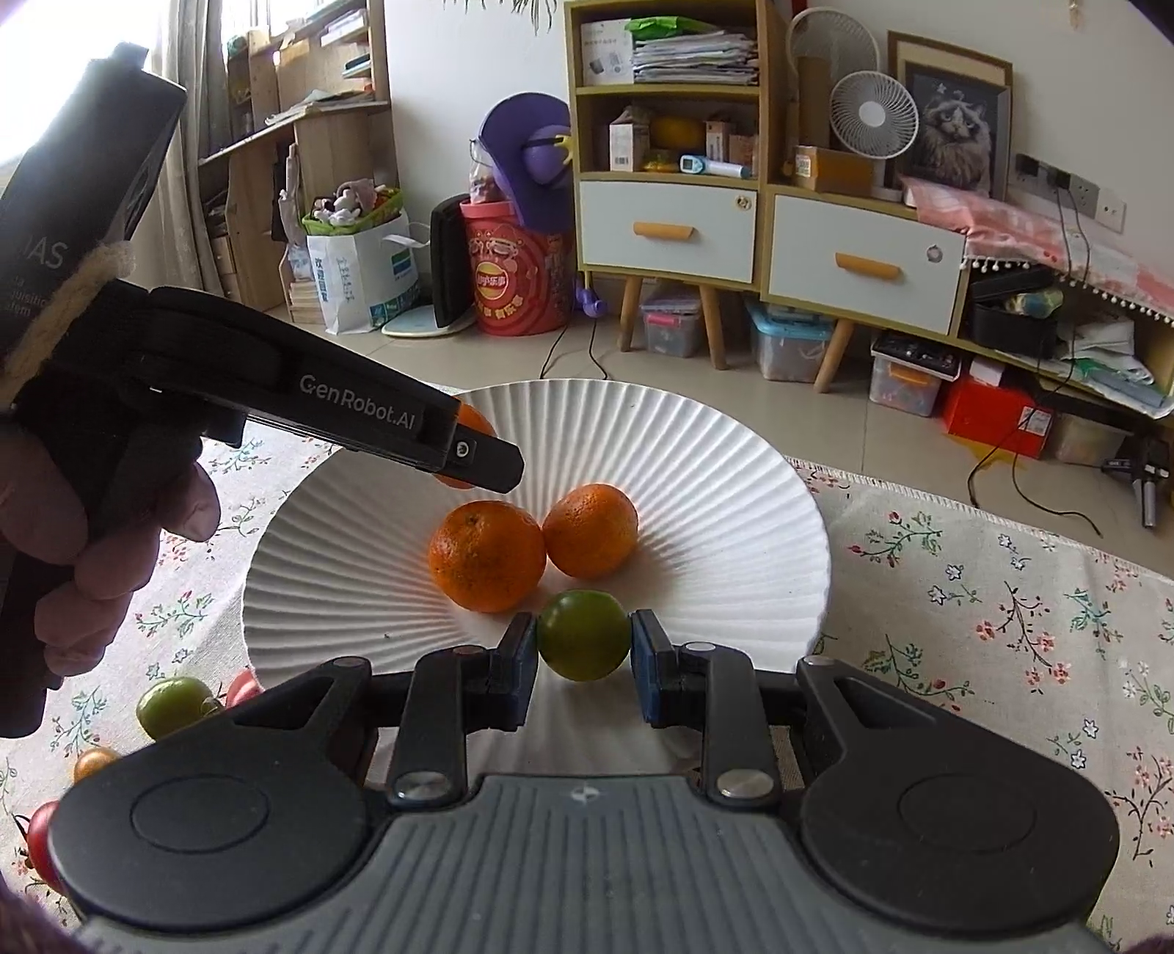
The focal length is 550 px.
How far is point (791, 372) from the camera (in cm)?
105.6
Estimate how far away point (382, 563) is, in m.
0.21
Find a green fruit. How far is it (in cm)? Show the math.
Position in the image: (585, 630)
Edge pixels: (584, 590), (584, 681)
Span in the image = 681 - 590 = 91 px
Actual span: about 2.4 cm
Depth = focal length * actual span / span in the image = 550 * 2.4 / 91 = 14.5 cm
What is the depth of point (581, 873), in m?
0.04
